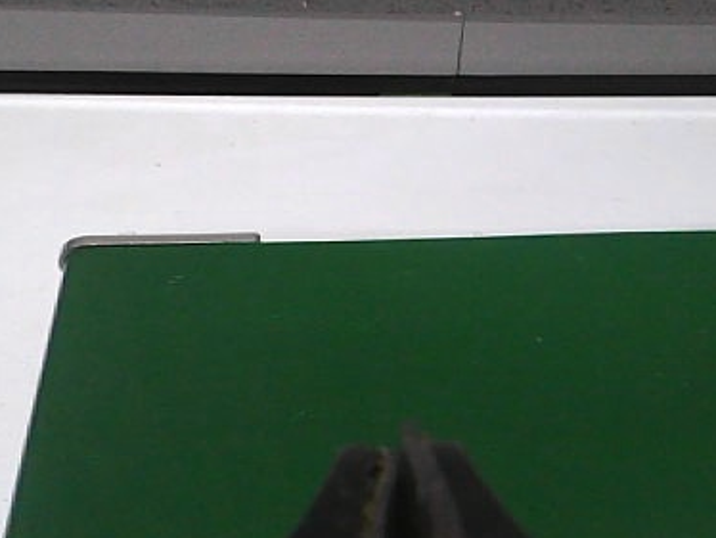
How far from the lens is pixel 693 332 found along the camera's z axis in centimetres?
35.8

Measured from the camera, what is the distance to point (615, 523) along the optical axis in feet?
0.99

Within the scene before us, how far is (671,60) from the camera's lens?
560mm

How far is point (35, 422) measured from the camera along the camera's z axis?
0.33m

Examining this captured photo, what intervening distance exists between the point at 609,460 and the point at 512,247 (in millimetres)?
103

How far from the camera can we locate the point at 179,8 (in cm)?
52.7

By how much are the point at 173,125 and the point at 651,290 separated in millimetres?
296

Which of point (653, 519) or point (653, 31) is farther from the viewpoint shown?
point (653, 31)

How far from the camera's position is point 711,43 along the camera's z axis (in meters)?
0.55

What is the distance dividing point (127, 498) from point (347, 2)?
31.5cm

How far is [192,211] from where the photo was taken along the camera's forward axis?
0.50 metres

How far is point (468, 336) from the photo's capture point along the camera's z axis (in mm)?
356

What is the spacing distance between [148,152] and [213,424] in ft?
0.80

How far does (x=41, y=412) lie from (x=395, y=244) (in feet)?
0.49

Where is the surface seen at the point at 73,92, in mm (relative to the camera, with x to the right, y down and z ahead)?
(-168, -104, 566)

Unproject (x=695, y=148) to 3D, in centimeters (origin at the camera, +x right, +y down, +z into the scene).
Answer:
(19.5, -7.0, 53.9)

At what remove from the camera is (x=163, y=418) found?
33.0 centimetres

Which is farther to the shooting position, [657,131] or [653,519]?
[657,131]

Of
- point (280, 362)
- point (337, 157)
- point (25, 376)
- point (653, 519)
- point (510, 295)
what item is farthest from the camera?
point (337, 157)

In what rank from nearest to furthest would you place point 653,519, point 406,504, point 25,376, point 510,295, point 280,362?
1. point 406,504
2. point 653,519
3. point 280,362
4. point 510,295
5. point 25,376

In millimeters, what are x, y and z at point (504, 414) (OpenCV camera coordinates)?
(52, 52, 332)

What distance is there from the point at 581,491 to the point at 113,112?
0.36 m

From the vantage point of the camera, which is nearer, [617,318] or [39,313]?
[617,318]
